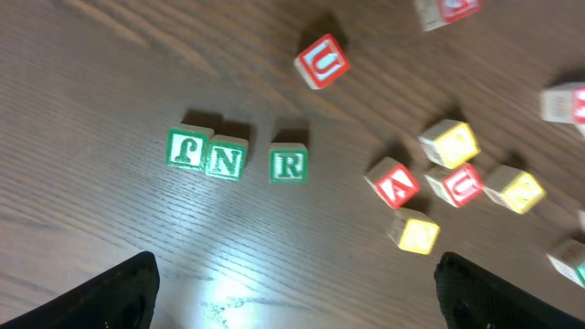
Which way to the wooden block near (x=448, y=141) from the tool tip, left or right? That's right.
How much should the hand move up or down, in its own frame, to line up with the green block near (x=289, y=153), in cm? It's 2.5 cm down in the gripper's frame.
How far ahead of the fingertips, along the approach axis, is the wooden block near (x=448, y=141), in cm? 16.1 cm more.
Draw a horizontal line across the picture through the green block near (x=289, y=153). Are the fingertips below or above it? The fingertips appear below the green block near (x=289, y=153) in the picture.
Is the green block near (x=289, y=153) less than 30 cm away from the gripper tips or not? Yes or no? yes
